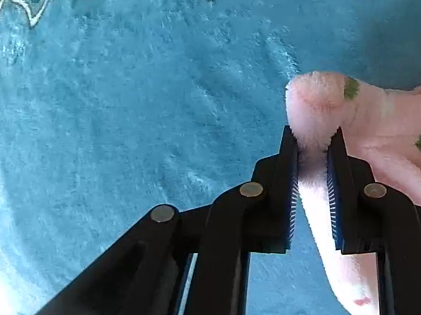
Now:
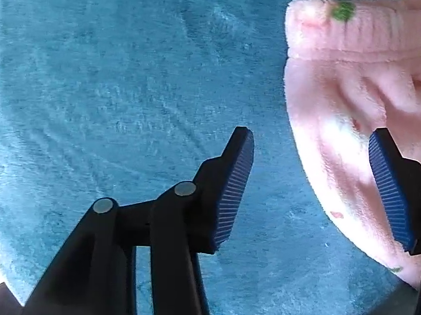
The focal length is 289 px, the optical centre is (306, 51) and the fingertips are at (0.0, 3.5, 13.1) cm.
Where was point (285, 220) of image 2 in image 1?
out of view
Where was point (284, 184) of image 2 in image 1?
[277, 302]
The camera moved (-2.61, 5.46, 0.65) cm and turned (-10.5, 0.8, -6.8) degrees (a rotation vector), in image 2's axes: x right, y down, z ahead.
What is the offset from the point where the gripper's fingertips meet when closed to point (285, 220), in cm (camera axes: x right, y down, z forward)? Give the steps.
Same point in image 1: out of view, so can't triangulate
Depth ≈ 14.7 cm
Right of the camera ≈ -1.2 cm
Down from the camera ≈ 9.9 cm
From the fingertips = (right, down, depth) − fingertips = (-1.2, 9.9, 14.7) − (0.0, 3.5, 13.1) = (-1.2, 6.4, 1.6) cm
Between the fingers? no
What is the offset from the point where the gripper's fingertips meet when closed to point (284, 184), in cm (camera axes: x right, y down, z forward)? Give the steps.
Same point in image 1: (277, 302)
Lens distortion: too large to triangulate
Depth ≈ 15.0 cm
Right of the camera ≈ -1.2 cm
Down from the camera ≈ 7.5 cm
From the fingertips = (right, down, depth) − fingertips = (-1.2, 7.5, 15.0) − (0.0, 3.5, 13.1) = (-1.2, 4.0, 1.9) cm
Between the fingers? no
